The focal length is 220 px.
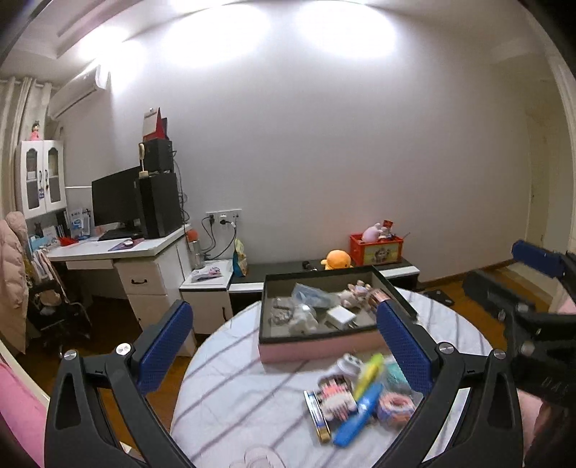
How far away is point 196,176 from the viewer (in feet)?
4.50

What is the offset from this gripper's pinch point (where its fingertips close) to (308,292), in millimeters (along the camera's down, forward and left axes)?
(77, 310, -54)

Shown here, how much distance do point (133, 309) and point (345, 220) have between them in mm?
1469

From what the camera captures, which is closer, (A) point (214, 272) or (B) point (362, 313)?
(B) point (362, 313)

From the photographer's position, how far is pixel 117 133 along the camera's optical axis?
4.099ft

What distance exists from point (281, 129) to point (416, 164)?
3.366ft

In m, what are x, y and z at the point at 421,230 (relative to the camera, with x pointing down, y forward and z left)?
(-0.051, 1.517, -1.103)

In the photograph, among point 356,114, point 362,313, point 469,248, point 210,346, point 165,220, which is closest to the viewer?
point 210,346

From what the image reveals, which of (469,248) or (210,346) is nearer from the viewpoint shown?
(210,346)

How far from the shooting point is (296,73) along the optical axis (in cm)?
119.9

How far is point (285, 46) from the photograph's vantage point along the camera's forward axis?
3.720 feet

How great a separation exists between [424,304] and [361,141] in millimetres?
1240

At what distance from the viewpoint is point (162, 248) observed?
1.02 meters

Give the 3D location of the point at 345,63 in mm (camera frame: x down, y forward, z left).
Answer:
(-1235, 1175, -448)

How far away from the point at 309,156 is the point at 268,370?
1.30m

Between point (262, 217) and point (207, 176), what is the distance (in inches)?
18.20

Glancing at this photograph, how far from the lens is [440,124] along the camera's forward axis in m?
1.29

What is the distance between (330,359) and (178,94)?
5.601 ft

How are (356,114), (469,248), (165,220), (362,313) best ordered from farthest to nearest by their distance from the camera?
(469,248) > (356,114) > (165,220) > (362,313)

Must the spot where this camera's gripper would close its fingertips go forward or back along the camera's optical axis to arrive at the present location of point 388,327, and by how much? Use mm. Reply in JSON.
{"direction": "back", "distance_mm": 39}

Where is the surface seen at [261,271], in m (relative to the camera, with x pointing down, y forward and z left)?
(0.220, 1.417, 0.133)

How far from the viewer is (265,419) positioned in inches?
8.62

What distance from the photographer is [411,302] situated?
1.430 ft

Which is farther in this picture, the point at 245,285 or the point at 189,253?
the point at 189,253

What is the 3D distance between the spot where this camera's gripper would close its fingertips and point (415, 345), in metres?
0.08

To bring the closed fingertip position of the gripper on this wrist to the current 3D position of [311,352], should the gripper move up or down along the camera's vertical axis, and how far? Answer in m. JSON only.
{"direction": "down", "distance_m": 0.152}

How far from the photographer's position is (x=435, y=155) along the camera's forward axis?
1.36 meters
